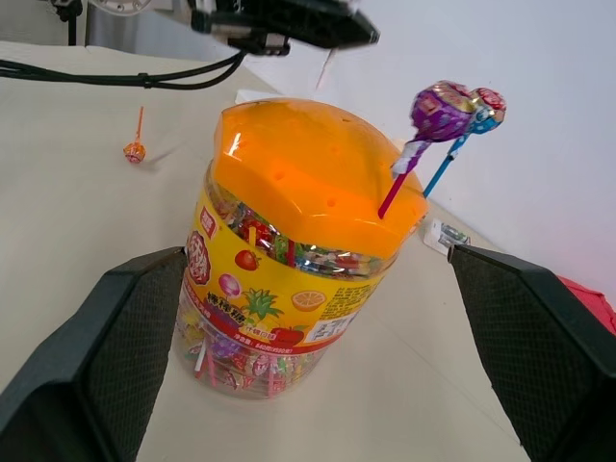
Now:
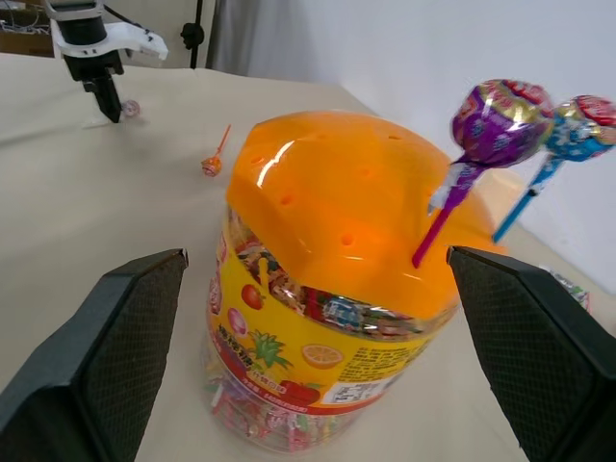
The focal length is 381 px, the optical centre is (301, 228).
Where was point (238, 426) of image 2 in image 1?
[224, 382]
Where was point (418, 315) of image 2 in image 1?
[382, 256]
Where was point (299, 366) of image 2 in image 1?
[289, 312]
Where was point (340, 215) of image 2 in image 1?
[324, 184]
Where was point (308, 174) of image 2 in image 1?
[291, 154]
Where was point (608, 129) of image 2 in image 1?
[499, 111]
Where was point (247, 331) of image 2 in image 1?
[241, 291]
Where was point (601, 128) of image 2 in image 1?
[494, 111]
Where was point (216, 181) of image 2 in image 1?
[143, 167]
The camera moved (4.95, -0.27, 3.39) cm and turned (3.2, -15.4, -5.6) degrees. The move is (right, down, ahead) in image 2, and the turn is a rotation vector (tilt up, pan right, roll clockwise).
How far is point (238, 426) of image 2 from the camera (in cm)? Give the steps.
Same point in image 1: (224, 382)
Lens distortion: small
With the camera's turn undone = (224, 382) rotated by (-3.2, 15.4, 5.6) degrees = (311, 400)
Shift in x = 311 - 238 = 73 px
Pixels from centre = 311 - 301 = 10 px
Depth = (focal length * move right - pixels from centre * move ahead) / shift = (381 * 4.95 - 10 * 3.39) / 73 = (1885.95 - 33.9) / 73 = 1852.05 / 73 = 25.4 cm
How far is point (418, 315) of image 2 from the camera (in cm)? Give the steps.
Same point in image 1: (382, 256)
Lens distortion: small
With the camera's turn undone = (382, 256) rotated by (-3.2, 15.4, 5.6) degrees = (495, 296)
Shift in x = 495 - 418 = 77 px
Pixels from centre = 495 - 301 = 194 px
Depth = (focal length * move right - pixels from centre * move ahead) / shift = (381 * 4.95 - 194 * 3.39) / 77 = (1885.95 - 657.66) / 77 = 1228.29 / 77 = 16.0 cm
